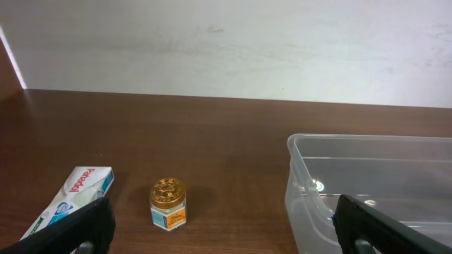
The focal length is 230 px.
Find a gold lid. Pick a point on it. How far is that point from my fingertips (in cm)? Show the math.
Where the fingertips would meet: pixel (225, 208), depth ≈ 9.5 cm
Gold lid: pixel (168, 189), depth ≈ 26.2 cm
Ahead = object depth - fingertip depth = 26.2 - 9.5 = 16.7 cm
Right of the fingertips ≈ -6.7 cm
Down from the fingertips ≈ 3.7 cm
Straight-line distance = √(ahead² + right² + down²) = √(16.7² + (-6.7)² + 3.7²) = 18.4 cm
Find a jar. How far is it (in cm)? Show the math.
Pixel: (168, 204)
Edge pixels: (167, 178), (168, 230)
Span in pixels = √((168 - 167)² + (230 - 178)²) = 52 px
Real span ≈ 5.9 cm
Depth = focal length · real span / span in pixels = 230 · 5.9 / 52 = 26.1 cm
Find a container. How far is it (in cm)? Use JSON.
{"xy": [391, 170], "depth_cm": 30.8}
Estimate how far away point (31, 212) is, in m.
0.28
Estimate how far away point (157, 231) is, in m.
0.27
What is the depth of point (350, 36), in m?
0.55
